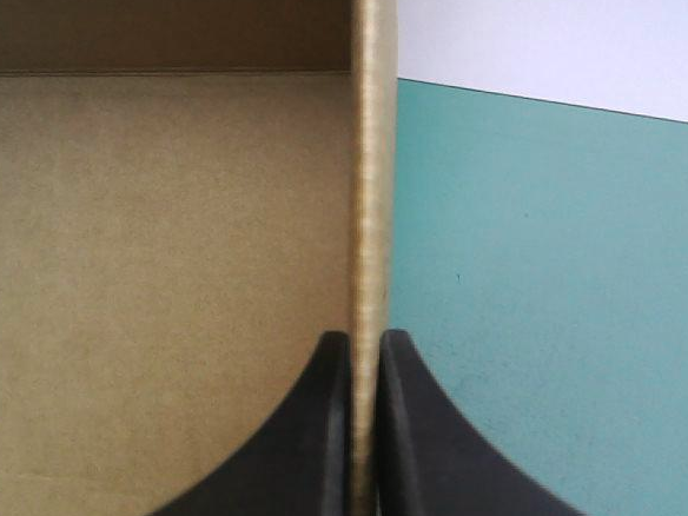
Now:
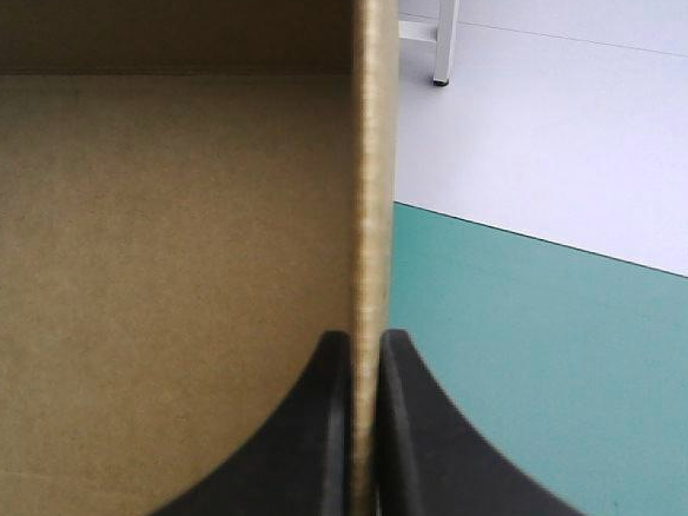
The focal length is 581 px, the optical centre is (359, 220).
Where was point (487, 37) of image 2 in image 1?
out of view
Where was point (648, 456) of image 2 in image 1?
[487, 243]
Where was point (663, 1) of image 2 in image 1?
out of view
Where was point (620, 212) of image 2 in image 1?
[496, 58]
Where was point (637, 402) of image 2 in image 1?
[485, 206]
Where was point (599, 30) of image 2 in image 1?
out of view
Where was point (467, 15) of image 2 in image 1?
out of view
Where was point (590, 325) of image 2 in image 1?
[456, 153]
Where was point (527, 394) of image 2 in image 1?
[398, 208]
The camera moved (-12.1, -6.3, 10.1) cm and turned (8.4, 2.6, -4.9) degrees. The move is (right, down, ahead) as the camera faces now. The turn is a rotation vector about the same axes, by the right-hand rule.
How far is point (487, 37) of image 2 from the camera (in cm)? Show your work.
In image 1: out of view, so can't triangulate
Estimated depth: about 79.9 cm
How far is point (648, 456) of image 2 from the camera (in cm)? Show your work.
In image 1: (487, 243)
Lens distortion: small
Without the rotation = (487, 243) rotated by (-8.4, -2.6, 4.9) degrees = (456, 339)
Parallax in x = 456 - 648 = -192 px
Pixels from centre = 456 - 359 = 97 px
Depth = (focal length * move right - pixels from centre * move ahead) / parallax = (581 * (-12.1) - 97 * 10.1) / (-192) = (-7030.1 - 979.7) / (-192) = -8009.8 / (-192) = 41.7 cm
